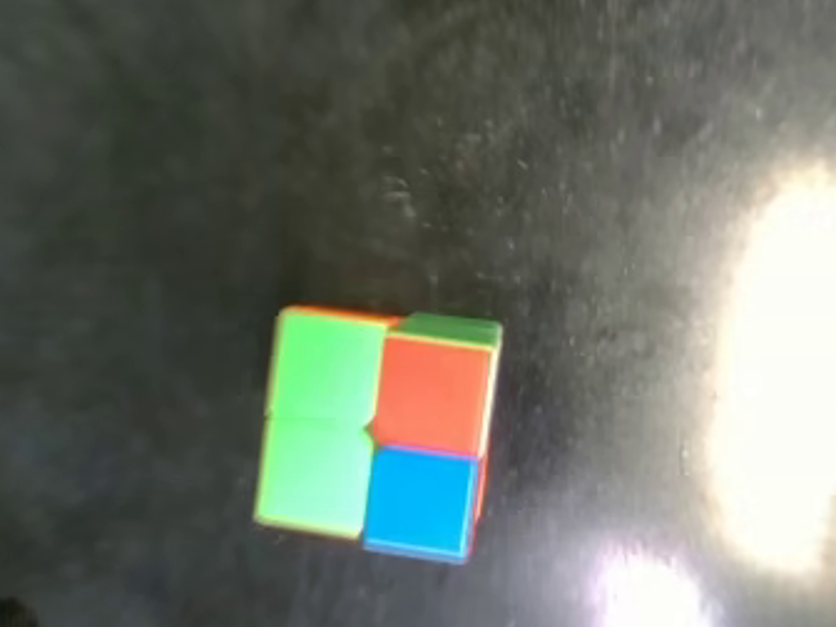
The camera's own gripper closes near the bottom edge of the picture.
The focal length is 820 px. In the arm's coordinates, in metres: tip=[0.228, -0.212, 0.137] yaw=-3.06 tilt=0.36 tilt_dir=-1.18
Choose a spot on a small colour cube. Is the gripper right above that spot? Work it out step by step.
Small colour cube: pixel (384, 436)
Spot straight below the gripper: (484, 449)
Offset right in the picture ≈ -0.023 m
Offset up in the picture ≈ 0.003 m
Picture right, in the arm's axes = (cos(yaw), sin(yaw)) = (cos(-3.06), sin(-3.06)) = (-0.997, -0.082)
Picture up, in the arm's axes = (-sin(yaw), cos(yaw)) = (0.082, -0.997)
Move = offset right × picture right + offset up × picture up = -0.023 × (-0.997, -0.082) + 0.003 × (0.082, -0.997) = (0.023, -0.001) m
Target = tip + move = (0.228, -0.212) + (0.023, -0.001) = (0.251, -0.213) m
Length of the move = √(0.023² + (-0.001)²) = 0.023 m
Lined up (within 0.02 m)? 0.023 ≥ 0.02, so no
